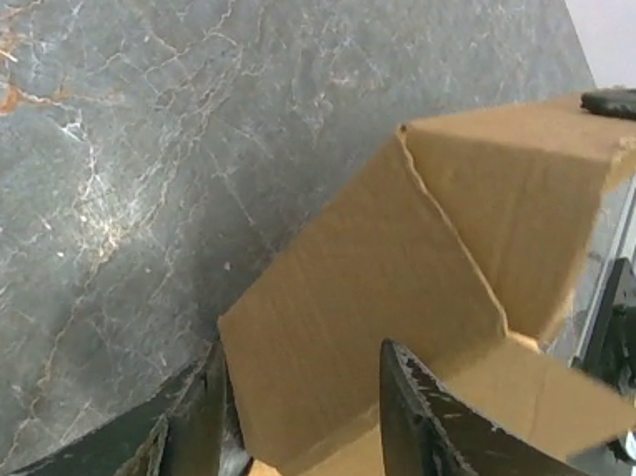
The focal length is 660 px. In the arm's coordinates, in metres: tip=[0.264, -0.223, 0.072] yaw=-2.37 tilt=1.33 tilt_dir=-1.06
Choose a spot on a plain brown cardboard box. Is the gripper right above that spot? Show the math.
Plain brown cardboard box: at (445, 253)
Spot straight below the gripper: (139, 397)
Offset right in the image ≈ 0.017 m
Offset up in the image ≈ 0.023 m
Image right, in the arm's axes = (cos(yaw), sin(yaw)) = (cos(-2.37), sin(-2.37)) = (-0.717, -0.697)
Image up, in the arm's axes = (-sin(yaw), cos(yaw)) = (0.697, -0.717)
Move = offset right × image right + offset up × image up = 0.017 × (-0.717, -0.697) + 0.023 × (0.697, -0.717) = (0.004, -0.028) m
New position = tip + move = (0.264, -0.223) + (0.004, -0.028) = (0.268, -0.251) m
Length of the move = √(0.004² + (-0.028)²) = 0.028 m
Lined up (within 0.02 m)? 0.028 ≥ 0.02, so no
